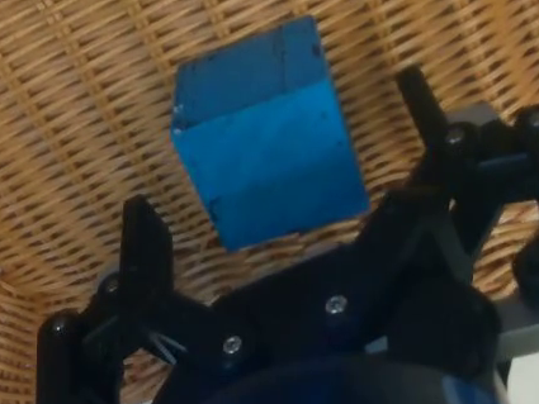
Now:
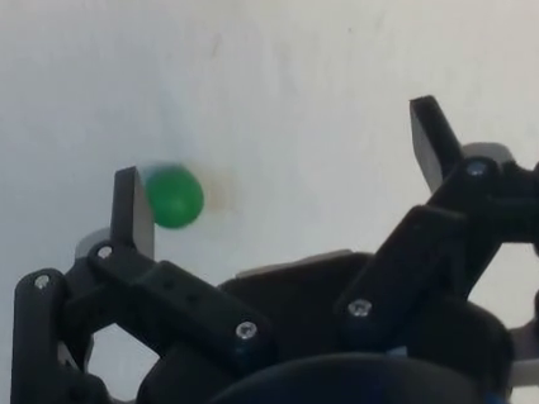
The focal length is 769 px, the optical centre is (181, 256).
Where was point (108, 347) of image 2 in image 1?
out of view
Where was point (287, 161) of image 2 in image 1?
out of view
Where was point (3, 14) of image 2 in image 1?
out of view
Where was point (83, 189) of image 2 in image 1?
out of view
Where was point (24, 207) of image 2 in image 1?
out of view
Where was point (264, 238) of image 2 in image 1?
out of view
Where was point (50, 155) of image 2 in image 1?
out of view
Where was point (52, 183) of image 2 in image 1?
out of view
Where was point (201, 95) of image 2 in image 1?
out of view
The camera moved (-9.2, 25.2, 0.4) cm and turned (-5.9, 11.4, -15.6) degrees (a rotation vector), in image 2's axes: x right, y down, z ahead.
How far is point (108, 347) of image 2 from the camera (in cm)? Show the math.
Same point in image 1: out of view, so can't triangulate
Depth by eye ≈ 68.2 cm
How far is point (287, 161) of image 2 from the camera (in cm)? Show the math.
Same point in image 1: out of view, so can't triangulate
Depth by eye ≈ 53.6 cm
